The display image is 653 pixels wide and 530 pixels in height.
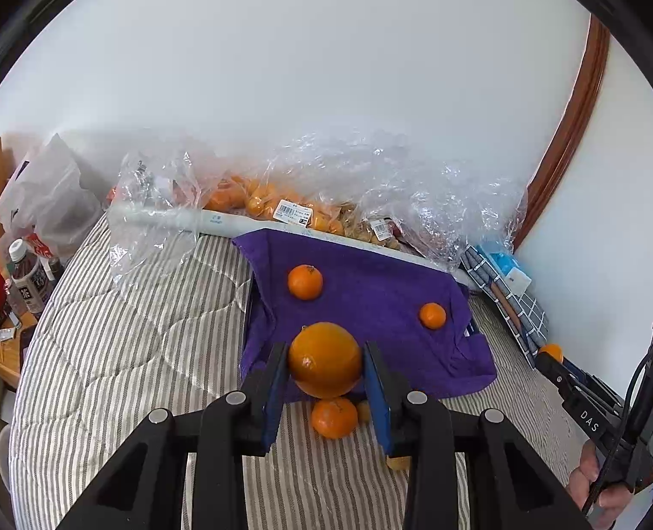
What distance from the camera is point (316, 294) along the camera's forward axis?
1.019 ft

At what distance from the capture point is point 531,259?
0.595 metres

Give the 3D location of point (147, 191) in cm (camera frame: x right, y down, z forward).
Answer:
(-22.9, -9.9, 27.1)

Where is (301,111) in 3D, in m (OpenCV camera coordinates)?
(-0.042, -0.267, 0.397)

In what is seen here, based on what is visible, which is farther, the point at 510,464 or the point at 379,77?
the point at 379,77

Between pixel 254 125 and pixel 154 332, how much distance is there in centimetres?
35.9

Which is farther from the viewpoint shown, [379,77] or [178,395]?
[379,77]

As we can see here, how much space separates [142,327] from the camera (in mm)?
219

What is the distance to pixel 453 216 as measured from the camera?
429mm

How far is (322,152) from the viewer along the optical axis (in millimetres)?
430

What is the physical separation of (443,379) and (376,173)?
36.4 cm

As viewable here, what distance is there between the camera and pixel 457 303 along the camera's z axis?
38.8cm

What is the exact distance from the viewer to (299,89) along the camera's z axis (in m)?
0.370

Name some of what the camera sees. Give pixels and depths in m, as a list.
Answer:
- large orange [324, 359]: 0.101 m

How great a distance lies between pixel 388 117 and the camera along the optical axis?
1.395 ft

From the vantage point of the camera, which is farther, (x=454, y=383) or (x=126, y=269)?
(x=454, y=383)

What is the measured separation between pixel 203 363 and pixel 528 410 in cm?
48.7

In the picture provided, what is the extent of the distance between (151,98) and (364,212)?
17.46 inches
